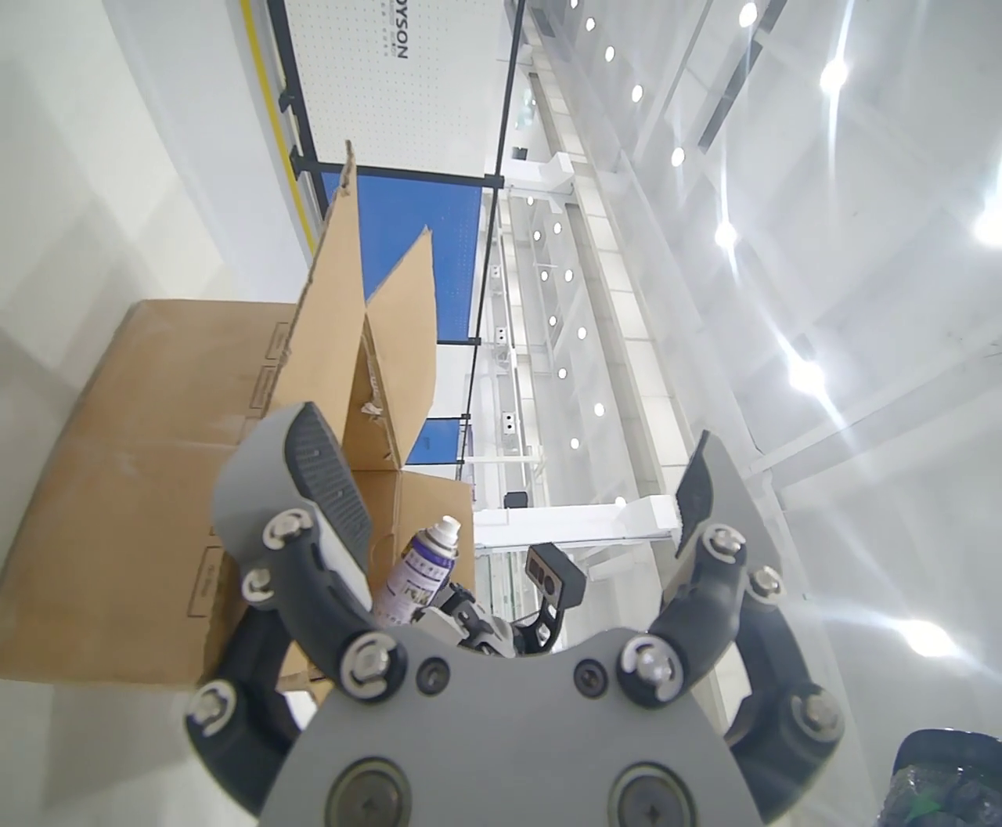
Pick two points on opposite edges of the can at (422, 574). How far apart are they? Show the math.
Real span ≈ 4.1 cm
Edges: (399, 560), (441, 586)
Span in pixels = √((441 − 399)² + (586 − 560)²) = 49 px
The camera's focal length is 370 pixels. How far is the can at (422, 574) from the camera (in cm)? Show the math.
Distance from the camera = focal length × real span / span in pixels = 370 × 4.1 / 49 = 31.0 cm
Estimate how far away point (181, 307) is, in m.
0.250
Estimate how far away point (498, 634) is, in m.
0.346
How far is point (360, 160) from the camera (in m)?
2.074
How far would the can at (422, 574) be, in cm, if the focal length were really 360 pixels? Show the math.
Distance from the camera = focal length × real span / span in pixels = 360 × 4.1 / 49 = 30.1 cm
